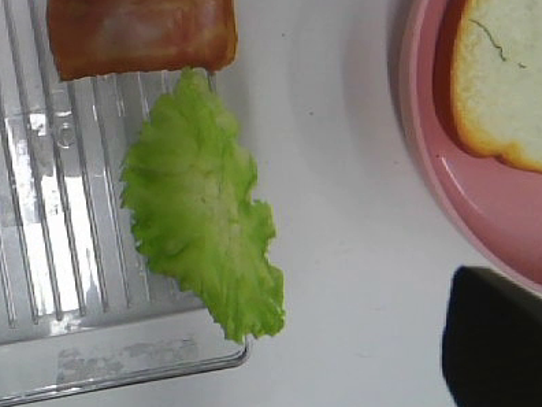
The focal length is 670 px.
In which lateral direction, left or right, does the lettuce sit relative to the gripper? Right
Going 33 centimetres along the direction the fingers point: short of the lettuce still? No
